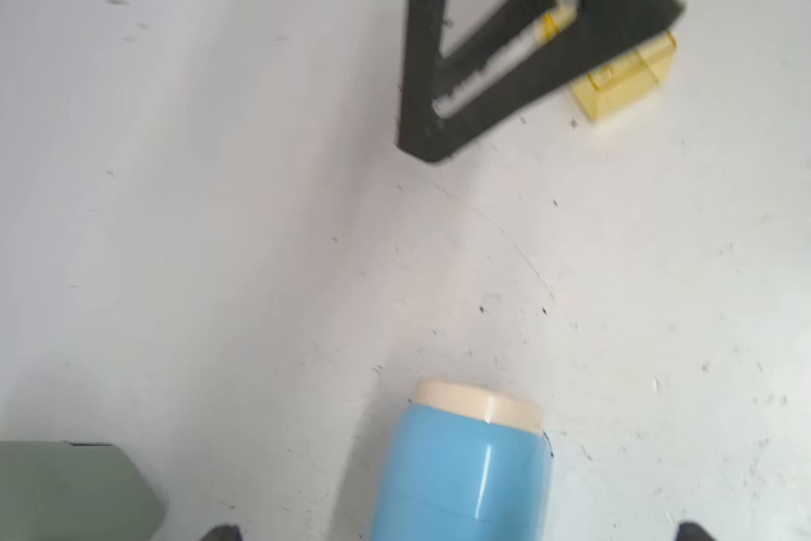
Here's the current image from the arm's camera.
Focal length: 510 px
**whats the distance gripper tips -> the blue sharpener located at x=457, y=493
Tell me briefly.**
6.3 centimetres.

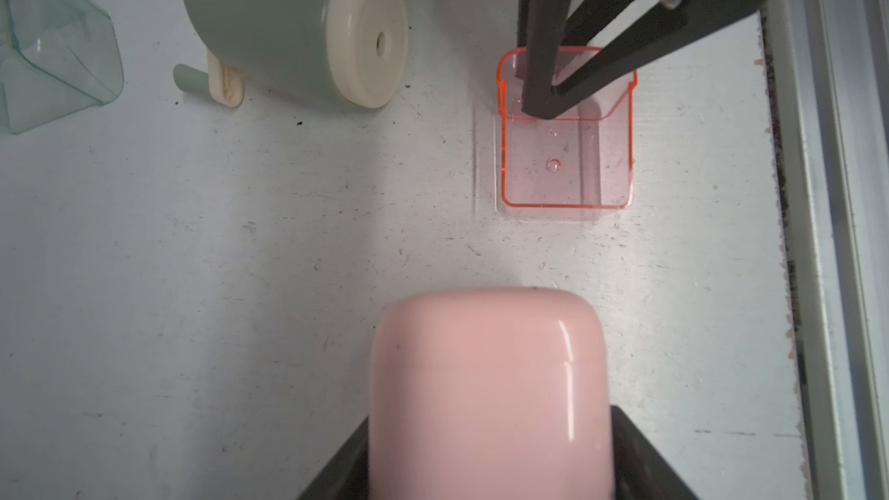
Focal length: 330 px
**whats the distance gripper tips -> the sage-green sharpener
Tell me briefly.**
14.4 centimetres.

